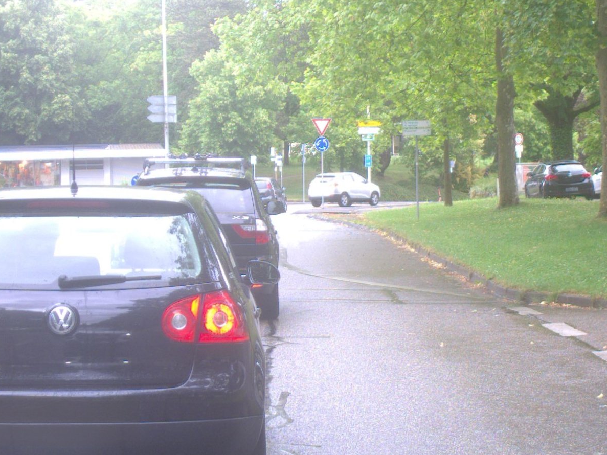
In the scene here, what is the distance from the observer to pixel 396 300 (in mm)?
22109

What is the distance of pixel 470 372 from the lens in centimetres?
1388

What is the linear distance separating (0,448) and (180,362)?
0.81 metres

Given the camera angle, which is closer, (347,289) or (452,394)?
(452,394)

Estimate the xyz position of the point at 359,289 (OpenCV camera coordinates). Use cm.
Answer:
(76, 84, 2403)

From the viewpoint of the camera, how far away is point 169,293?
718 cm

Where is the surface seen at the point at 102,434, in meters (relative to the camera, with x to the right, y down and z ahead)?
(-0.81, 0.83, 7.05)

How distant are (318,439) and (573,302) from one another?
11.6 meters

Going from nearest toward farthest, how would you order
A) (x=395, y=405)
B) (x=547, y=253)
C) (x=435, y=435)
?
(x=435, y=435)
(x=395, y=405)
(x=547, y=253)

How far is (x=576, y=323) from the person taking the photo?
722 inches

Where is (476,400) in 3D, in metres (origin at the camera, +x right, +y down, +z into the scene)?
(1.18, 1.18, 12.06)

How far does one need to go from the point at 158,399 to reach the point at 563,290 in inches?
594

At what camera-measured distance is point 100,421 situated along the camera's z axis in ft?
23.2

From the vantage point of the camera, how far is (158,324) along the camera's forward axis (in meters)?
7.20

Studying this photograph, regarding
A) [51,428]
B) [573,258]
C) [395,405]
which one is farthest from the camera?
[573,258]

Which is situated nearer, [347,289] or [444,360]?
[444,360]

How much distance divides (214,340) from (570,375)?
6937mm

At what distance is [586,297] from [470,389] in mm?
8988

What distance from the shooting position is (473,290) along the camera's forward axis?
24.3m

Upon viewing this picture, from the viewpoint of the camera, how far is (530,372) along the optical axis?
45.4 feet

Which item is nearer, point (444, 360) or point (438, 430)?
point (438, 430)

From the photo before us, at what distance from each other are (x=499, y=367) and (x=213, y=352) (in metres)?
7.44

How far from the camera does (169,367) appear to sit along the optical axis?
718 centimetres
